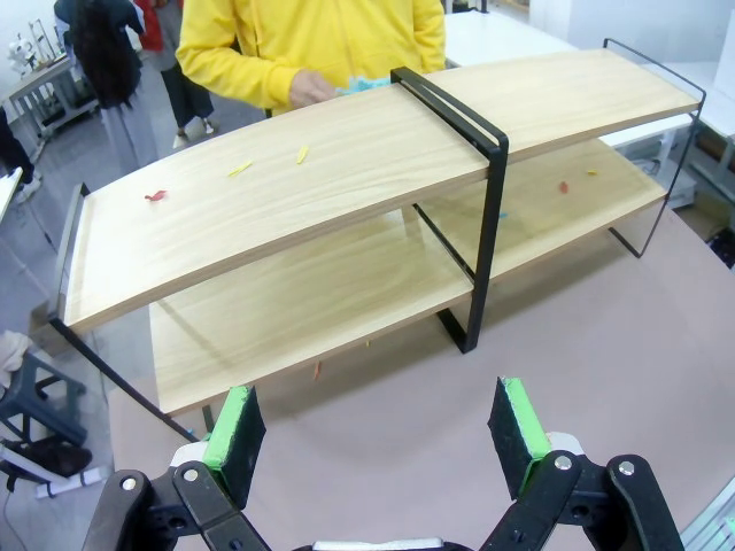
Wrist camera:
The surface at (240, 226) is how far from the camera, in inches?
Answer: 13.1
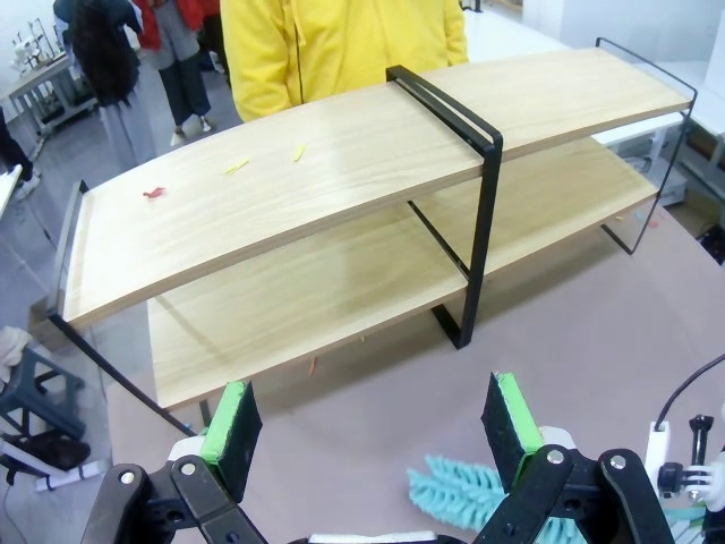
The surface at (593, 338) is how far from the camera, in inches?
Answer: 23.2
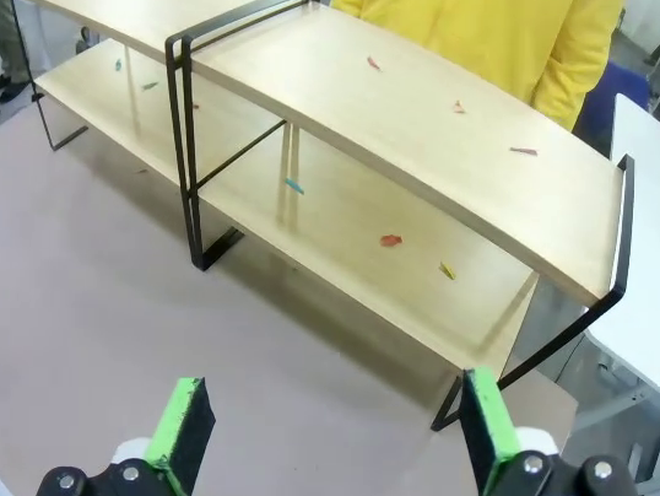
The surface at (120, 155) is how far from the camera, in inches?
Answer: 28.9
